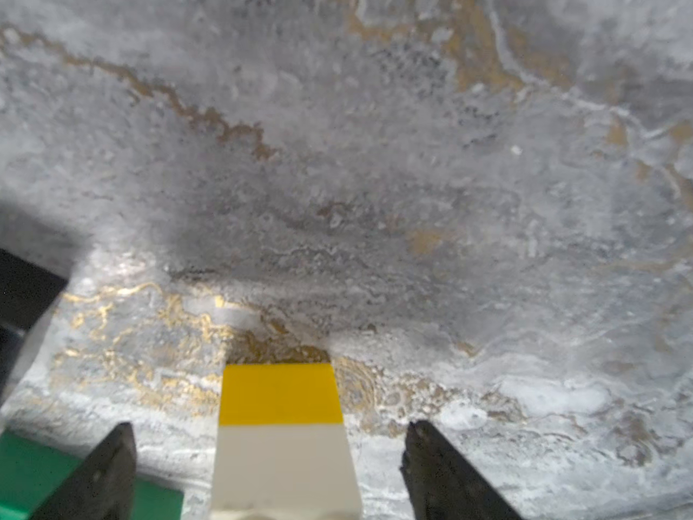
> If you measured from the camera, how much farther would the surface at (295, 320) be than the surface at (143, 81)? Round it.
Roughly 4 centimeters.
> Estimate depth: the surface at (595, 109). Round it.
Roughly 9 centimeters.
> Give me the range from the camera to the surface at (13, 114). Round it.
Roughly 6 centimeters.
